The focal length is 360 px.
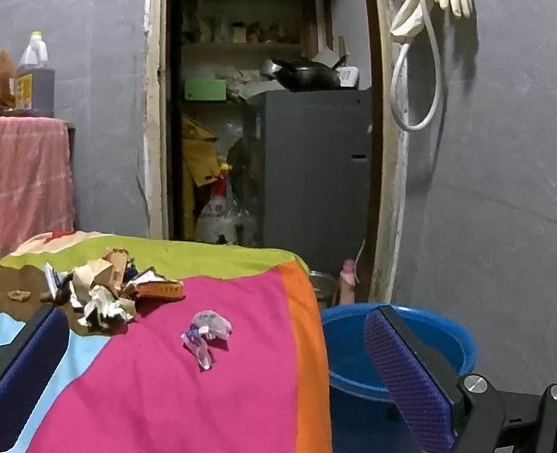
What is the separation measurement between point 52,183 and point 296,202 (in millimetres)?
902

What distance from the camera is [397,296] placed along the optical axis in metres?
1.142

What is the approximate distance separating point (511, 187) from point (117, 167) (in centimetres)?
100.3

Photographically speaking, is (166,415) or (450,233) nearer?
(166,415)

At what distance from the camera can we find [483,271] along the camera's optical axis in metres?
0.786

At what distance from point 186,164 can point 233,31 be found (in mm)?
943

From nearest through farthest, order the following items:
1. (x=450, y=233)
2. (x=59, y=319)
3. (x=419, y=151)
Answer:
(x=59, y=319)
(x=450, y=233)
(x=419, y=151)

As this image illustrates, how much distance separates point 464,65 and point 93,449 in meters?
1.044

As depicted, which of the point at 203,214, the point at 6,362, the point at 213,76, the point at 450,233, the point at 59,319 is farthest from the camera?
the point at 213,76

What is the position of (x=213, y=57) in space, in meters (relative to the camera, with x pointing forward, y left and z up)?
(1.987, 0.375, 1.047)

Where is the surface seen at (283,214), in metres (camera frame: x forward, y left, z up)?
(1.375, -0.021, 0.046)

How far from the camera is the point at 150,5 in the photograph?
31.00 inches

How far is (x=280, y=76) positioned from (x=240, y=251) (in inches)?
48.95

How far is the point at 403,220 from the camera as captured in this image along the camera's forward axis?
3.493 feet

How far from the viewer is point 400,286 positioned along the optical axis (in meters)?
1.130

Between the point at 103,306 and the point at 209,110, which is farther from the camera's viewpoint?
the point at 209,110

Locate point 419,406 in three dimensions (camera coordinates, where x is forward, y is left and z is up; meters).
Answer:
(0.078, -0.038, -0.046)

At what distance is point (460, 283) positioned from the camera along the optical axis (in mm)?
884

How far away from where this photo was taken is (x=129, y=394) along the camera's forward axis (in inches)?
9.10

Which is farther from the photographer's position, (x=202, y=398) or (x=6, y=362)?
(x=202, y=398)

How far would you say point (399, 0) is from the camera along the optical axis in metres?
0.855

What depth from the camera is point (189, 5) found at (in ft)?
6.127

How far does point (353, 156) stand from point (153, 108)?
32.19 inches
